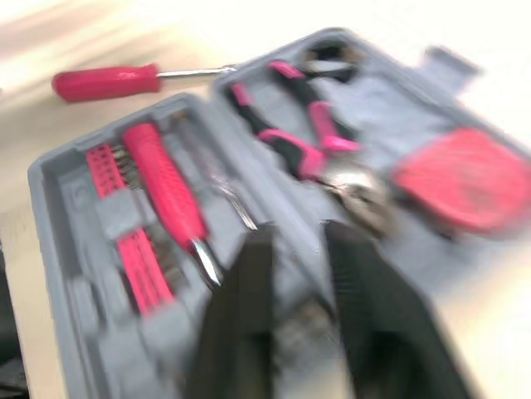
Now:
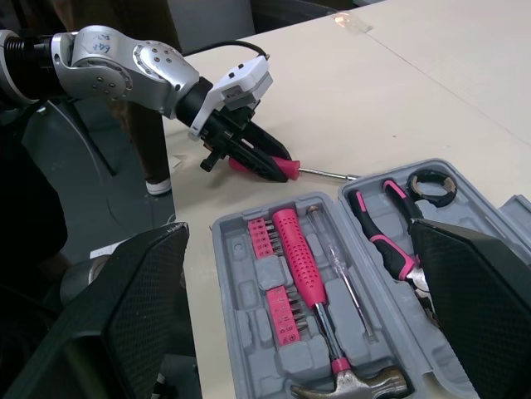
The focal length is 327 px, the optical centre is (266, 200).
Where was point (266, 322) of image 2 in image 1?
[119, 285]
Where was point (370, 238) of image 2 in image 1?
[260, 136]
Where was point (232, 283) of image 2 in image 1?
[68, 242]
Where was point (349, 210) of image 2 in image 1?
[228, 108]
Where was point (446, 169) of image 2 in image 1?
[345, 37]
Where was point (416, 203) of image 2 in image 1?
[315, 81]
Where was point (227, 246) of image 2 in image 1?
[63, 195]
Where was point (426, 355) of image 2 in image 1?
hidden
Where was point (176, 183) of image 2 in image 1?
out of view
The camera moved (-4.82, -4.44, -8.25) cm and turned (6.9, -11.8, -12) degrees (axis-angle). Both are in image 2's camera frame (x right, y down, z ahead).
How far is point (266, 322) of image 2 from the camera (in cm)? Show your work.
Match in image 1: (119, 285)
Lens distortion: small
Corrected for the turn = (119, 285) rotated by (-6.9, 11.8, 12) degrees = (173, 296)
Shift in x = 173 - 266 = -93 px
Pixels from centre = 173 - 266 = -93 px
Depth = (focal length · move right - pixels from centre · move ahead) / shift = (327 · (-4.82) - (-93) · (-8.25)) / (-93) = (-1576.14 - 767.25) / (-93) = -2343.39 / (-93) = 25.2 cm
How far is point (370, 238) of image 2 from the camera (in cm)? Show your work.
Match in image 1: (260, 136)
Lens distortion: small
Corrected for the turn = (260, 136) rotated by (-6.9, 11.8, 12) degrees = (337, 182)
Shift in y = 182 - 238 = -56 px
Pixels from centre = 182 - 200 = -18 px
Depth = (focal length · move down - pixels from centre · move ahead) / shift = (327 · (-4.44) - (-18) · (-8.25)) / (-56) = (-1451.88 - 148.5) / (-56) = -1600.38 / (-56) = 28.6 cm
